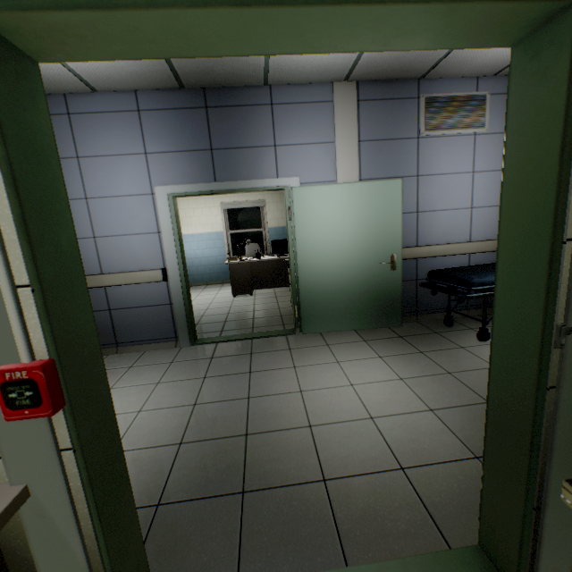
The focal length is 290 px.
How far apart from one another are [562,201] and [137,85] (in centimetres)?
409

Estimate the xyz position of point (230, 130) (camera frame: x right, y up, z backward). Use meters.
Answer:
(-0.71, 1.97, -3.63)

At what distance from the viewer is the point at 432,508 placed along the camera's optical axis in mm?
1544

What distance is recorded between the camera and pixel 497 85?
3.83 meters

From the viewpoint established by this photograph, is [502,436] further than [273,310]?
No

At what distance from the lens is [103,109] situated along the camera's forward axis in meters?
3.46

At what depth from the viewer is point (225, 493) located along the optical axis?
173cm

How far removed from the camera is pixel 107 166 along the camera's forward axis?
3.58 meters

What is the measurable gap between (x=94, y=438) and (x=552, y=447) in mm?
1541

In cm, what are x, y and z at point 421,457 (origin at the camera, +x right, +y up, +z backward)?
(89, -113, -188)

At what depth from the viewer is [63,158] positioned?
3514 mm

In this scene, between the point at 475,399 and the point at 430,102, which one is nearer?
the point at 475,399

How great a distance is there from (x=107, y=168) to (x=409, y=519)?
4.46 meters

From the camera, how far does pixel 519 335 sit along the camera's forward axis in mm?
1010

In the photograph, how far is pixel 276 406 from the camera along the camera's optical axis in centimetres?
255

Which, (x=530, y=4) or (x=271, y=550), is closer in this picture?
(x=530, y=4)

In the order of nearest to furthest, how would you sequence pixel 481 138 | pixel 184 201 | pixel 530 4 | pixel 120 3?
pixel 120 3 → pixel 530 4 → pixel 481 138 → pixel 184 201

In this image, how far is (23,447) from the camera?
0.81 metres

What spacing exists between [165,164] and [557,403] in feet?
13.5

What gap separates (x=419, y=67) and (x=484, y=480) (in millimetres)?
4136

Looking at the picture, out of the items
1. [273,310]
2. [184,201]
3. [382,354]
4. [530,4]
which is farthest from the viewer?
[184,201]

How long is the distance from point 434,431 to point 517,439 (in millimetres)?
1176

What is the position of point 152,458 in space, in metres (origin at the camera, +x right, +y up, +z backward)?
(-0.96, -1.24, -2.05)
